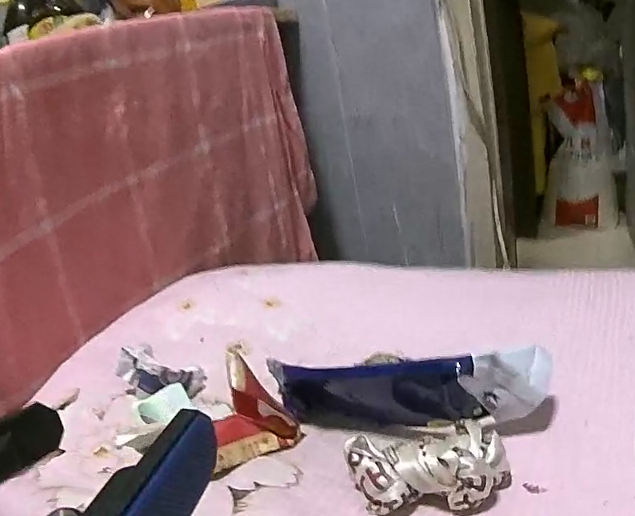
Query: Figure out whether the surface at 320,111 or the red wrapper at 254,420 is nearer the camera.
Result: The red wrapper at 254,420 is closest.
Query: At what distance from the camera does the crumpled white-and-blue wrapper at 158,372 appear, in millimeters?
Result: Maybe 262 mm.
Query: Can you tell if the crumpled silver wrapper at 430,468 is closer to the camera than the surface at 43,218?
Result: yes
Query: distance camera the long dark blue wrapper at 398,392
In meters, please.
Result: Approximately 0.195 m.
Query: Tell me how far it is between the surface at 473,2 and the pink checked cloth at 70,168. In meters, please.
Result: Just about 0.528 m.
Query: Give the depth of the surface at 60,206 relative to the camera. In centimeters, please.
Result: It's 36.4 cm away.
